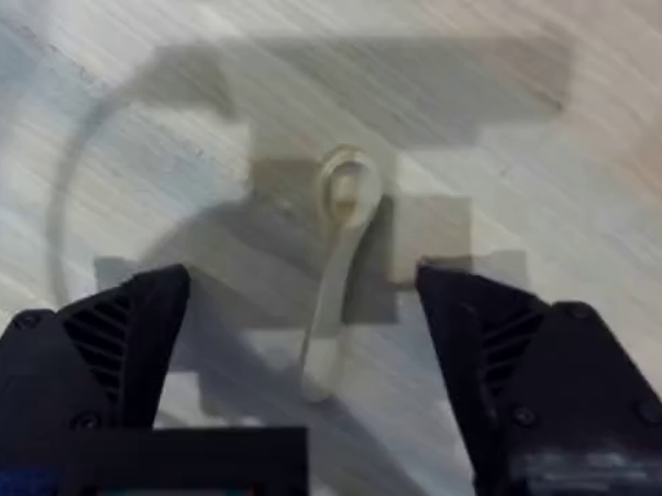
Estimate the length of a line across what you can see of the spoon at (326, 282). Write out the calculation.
Actual span ≈ 10.6 cm
Edge pixels: (302, 384), (358, 149)
Apparent span = √((358 - 302)² + (384 - 149)²) = 242 px
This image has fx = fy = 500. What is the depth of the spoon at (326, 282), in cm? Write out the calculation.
Distance = focal length × actual span / apparent span = 500 × 10.6 / 242 = 21.9 cm
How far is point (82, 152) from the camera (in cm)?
19.8
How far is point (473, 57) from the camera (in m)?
0.189
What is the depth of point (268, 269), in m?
0.212
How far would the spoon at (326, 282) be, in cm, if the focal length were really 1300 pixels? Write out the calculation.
Distance = focal length × actual span / apparent span = 1300 × 10.6 / 242 = 56.9 cm
